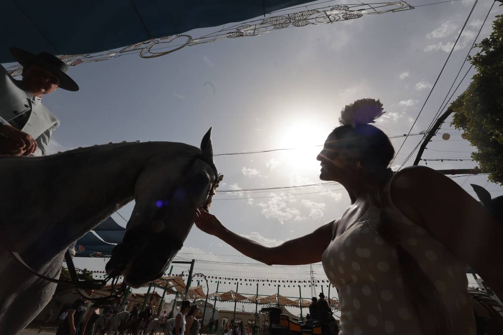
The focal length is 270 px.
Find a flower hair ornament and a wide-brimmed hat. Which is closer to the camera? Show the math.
Flower hair ornament: pixel (361, 112), depth ≈ 78.3 cm
Wide-brimmed hat: pixel (47, 65), depth ≈ 117.0 cm
Depths: 78.3 < 117.0
Closer: flower hair ornament
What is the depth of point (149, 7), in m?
1.39
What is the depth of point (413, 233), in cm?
54.3
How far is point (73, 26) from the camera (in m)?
1.40
